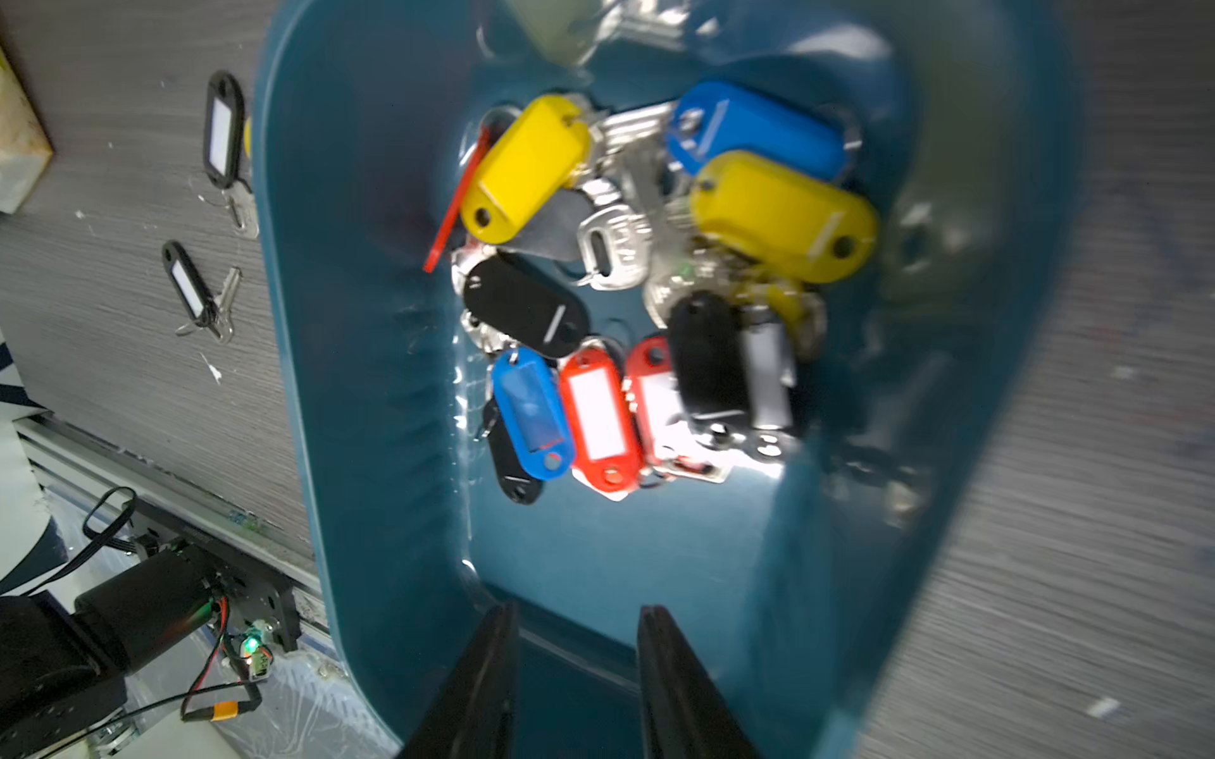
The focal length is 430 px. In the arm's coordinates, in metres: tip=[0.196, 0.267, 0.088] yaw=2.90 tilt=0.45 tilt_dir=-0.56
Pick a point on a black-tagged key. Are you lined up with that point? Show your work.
Black-tagged key: pixel (512, 298)
Where the gripper would land: (668, 478)
Error right in the picture ≈ -0.052 m
Error up in the picture ≈ 0.058 m
Picture right, in the arm's axes = (cos(yaw), sin(yaw)) = (cos(2.90), sin(2.90)) = (-0.971, 0.239)
Picture up, in the arm's axes = (-sin(yaw), cos(yaw)) = (-0.239, -0.971)
Move = error right × picture right + error up × picture up = -0.052 × (-0.971, 0.239) + 0.058 × (-0.239, -0.971) = (0.037, -0.069) m
New position = tip + move = (0.196, 0.267) + (0.037, -0.069) = (0.233, 0.198) m
Distance to move = √(0.037² + (-0.069)²) = 0.078 m
Lined up (within 0.02 m)? 0.078 ≥ 0.02, so no
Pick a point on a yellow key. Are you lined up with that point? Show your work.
Yellow key: pixel (769, 212)
Where the gripper would land: (668, 478)
Error right in the picture ≈ 0.024 m
Error up in the picture ≈ 0.083 m
Picture right, in the arm's axes = (cos(yaw), sin(yaw)) = (cos(2.90), sin(2.90)) = (-0.971, 0.239)
Picture up, in the arm's axes = (-sin(yaw), cos(yaw)) = (-0.239, -0.971)
Move = error right × picture right + error up × picture up = 0.024 × (-0.971, 0.239) + 0.083 × (-0.239, -0.971) = (-0.043, -0.075) m
New position = tip + move = (0.196, 0.267) + (-0.043, -0.075) = (0.153, 0.192) m
Distance to move = √((-0.043)² + (-0.075)²) = 0.086 m
Lined up (within 0.02 m)? 0.086 ≥ 0.02, so no
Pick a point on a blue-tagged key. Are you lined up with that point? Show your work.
Blue-tagged key: pixel (723, 119)
Where the gripper would land: (668, 478)
Error right in the picture ≈ 0.011 m
Error up in the picture ≈ 0.102 m
Picture right, in the arm's axes = (cos(yaw), sin(yaw)) = (cos(2.90), sin(2.90)) = (-0.971, 0.239)
Picture up, in the arm's axes = (-sin(yaw), cos(yaw)) = (-0.239, -0.971)
Move = error right × picture right + error up × picture up = 0.011 × (-0.971, 0.239) + 0.102 × (-0.239, -0.971) = (-0.035, -0.096) m
New position = tip + move = (0.196, 0.267) + (-0.035, -0.096) = (0.161, 0.171) m
Distance to move = √((-0.035)² + (-0.096)²) = 0.102 m
Lined up (within 0.02 m)? 0.102 ≥ 0.02, so no
